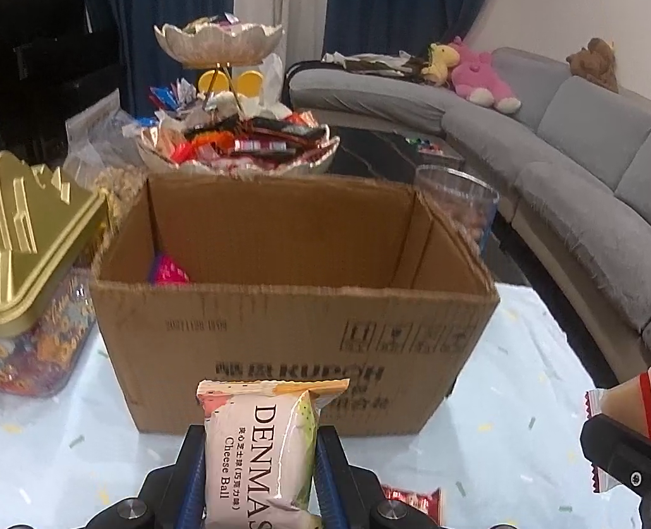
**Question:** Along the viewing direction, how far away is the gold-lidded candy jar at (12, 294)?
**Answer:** 21.7 centimeters

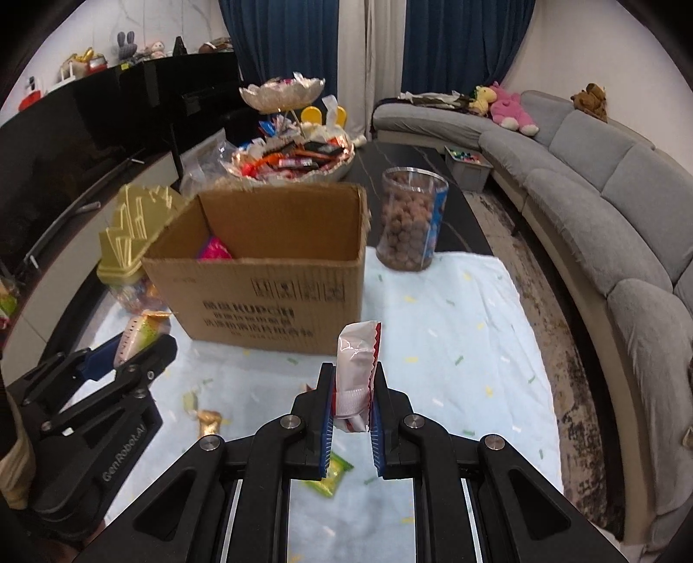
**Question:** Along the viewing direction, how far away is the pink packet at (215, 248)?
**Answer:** 34.7 centimeters

